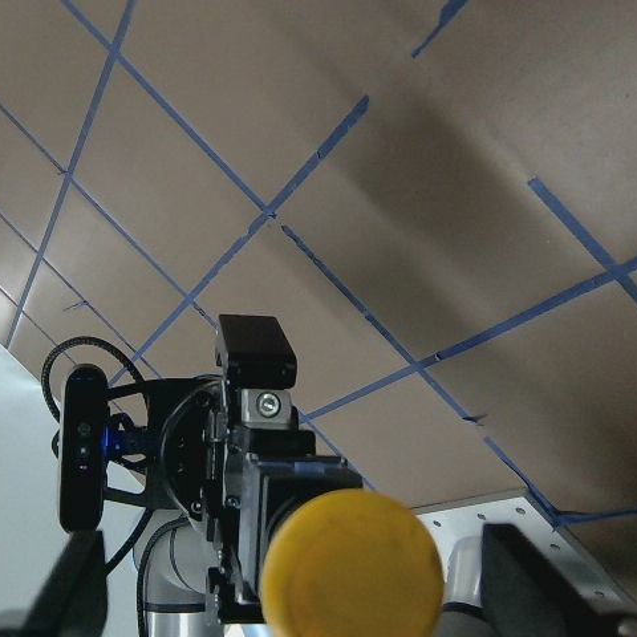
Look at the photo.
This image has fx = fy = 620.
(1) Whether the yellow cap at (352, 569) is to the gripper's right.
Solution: yes
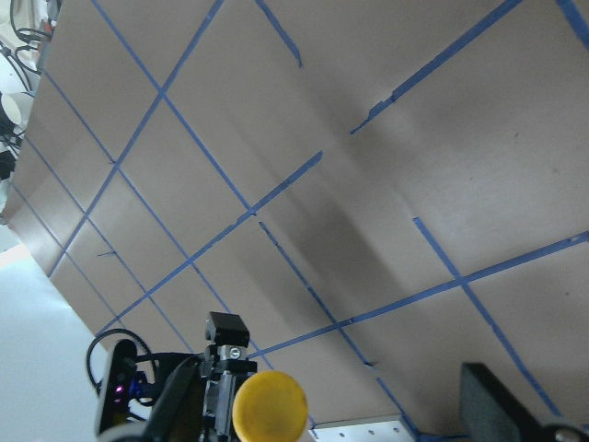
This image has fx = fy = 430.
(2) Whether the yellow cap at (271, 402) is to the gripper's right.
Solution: no
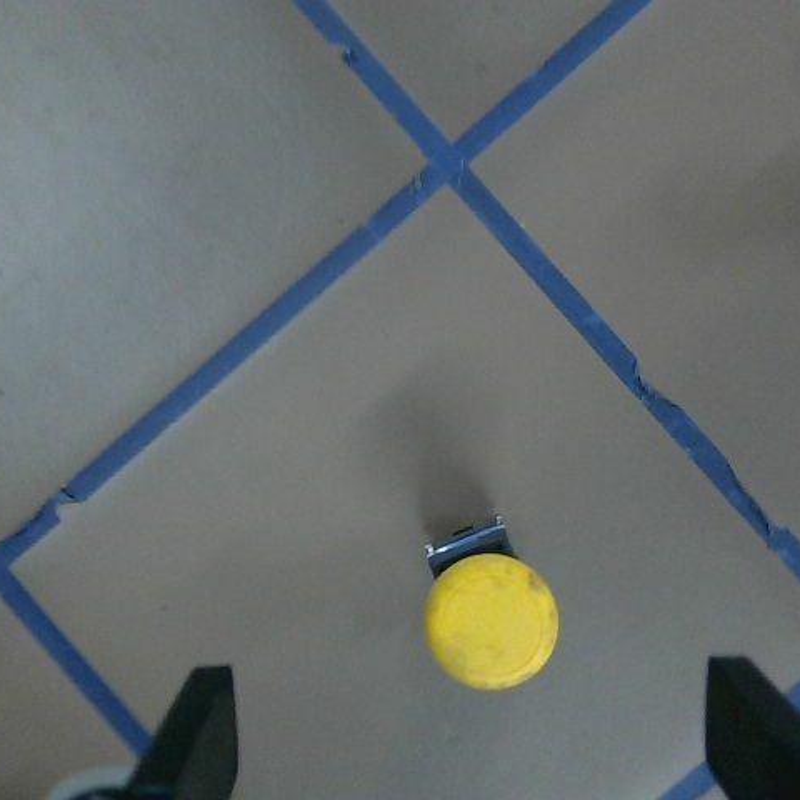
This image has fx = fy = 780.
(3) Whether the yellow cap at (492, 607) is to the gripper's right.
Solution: yes
